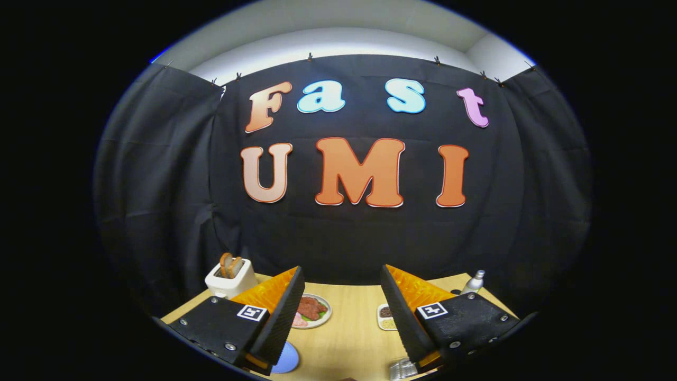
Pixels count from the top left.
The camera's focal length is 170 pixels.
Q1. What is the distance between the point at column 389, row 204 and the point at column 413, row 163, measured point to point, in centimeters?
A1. 21.9 centimeters

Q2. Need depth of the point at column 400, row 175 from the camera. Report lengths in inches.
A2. 26.2 inches

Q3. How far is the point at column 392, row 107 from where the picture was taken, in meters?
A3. 0.634 meters

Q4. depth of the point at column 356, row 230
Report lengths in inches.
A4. 28.3 inches

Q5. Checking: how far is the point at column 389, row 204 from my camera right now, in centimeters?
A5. 68.4 centimeters

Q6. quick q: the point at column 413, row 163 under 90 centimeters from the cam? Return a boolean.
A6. true

